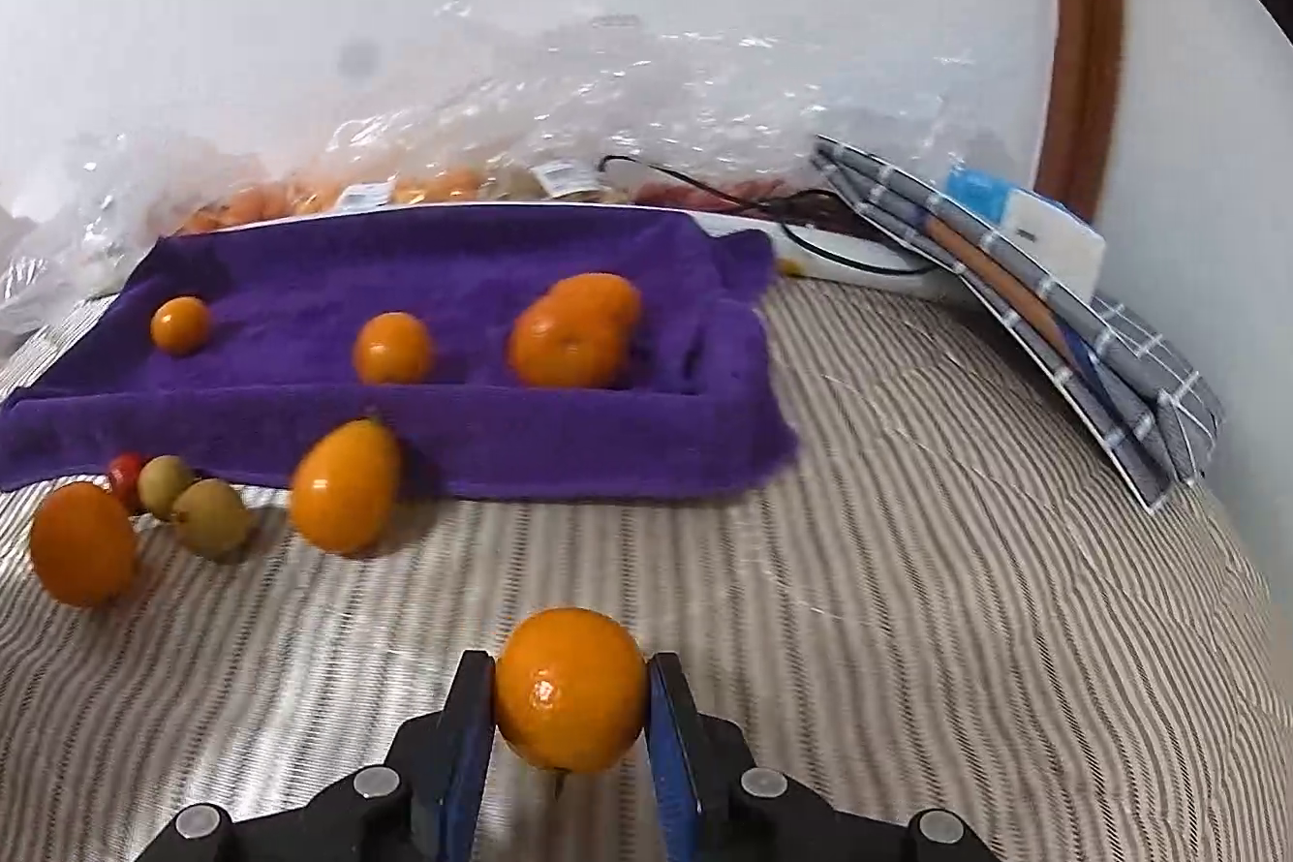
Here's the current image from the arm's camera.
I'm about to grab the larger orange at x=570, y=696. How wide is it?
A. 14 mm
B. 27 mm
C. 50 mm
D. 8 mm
B
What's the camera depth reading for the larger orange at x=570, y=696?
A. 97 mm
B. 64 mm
A
